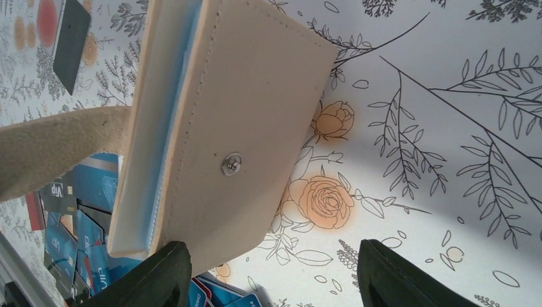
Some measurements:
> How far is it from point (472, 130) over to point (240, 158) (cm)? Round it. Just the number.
9
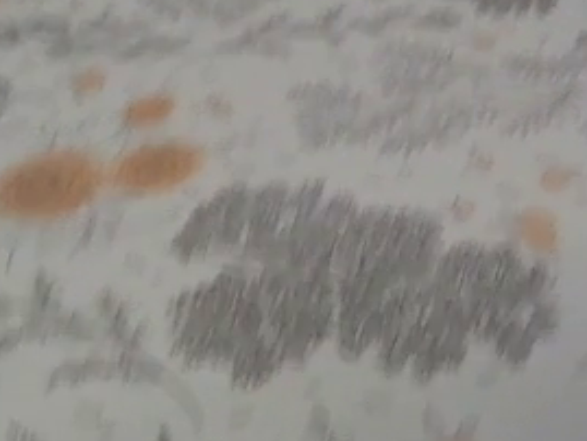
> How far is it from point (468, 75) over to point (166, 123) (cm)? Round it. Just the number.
12
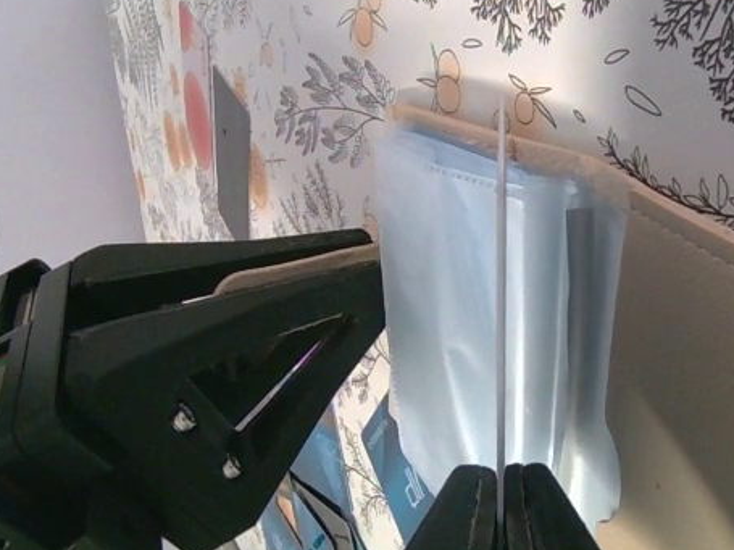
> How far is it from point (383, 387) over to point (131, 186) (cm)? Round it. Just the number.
54
